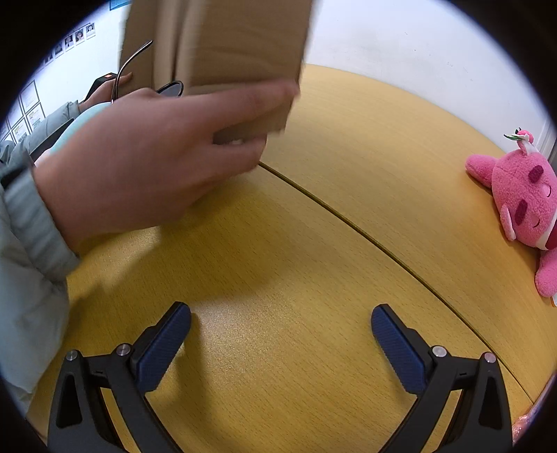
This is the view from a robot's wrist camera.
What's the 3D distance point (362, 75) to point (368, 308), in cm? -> 96.2
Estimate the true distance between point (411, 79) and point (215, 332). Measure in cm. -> 94.6
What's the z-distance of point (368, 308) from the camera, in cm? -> 11.5
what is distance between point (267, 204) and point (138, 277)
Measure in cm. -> 11.2
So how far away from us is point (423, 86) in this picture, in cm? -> 50.3
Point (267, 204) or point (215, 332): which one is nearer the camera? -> point (215, 332)
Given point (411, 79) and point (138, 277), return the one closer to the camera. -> point (138, 277)
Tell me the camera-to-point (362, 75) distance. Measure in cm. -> 65.4
